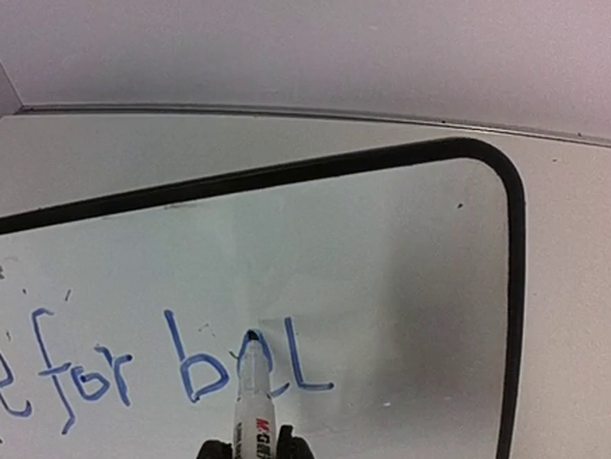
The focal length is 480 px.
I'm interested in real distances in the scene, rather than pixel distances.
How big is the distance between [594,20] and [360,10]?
239 millimetres

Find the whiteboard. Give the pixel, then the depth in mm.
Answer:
(387, 252), 139 mm

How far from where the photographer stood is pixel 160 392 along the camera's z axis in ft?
0.523

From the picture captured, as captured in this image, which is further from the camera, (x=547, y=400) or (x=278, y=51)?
(x=278, y=51)

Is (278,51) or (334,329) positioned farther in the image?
(278,51)

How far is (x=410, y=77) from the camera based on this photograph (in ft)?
1.642

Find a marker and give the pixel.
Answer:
(252,388)

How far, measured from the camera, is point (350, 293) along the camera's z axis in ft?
0.474

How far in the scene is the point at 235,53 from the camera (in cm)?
54.7

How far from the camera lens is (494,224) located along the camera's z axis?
0.437 feet

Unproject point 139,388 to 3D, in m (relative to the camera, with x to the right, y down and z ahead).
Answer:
(-0.059, 0.057, 0.159)

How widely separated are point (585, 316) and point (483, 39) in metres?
0.282

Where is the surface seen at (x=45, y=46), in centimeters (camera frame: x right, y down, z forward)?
(-39.3, -28.2, 62.7)

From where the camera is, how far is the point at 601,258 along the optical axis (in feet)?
1.120

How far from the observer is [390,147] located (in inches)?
5.22

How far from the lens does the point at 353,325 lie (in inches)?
5.82

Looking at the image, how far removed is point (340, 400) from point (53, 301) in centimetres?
10.4

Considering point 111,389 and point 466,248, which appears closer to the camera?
point 466,248

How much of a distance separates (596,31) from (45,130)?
698 mm
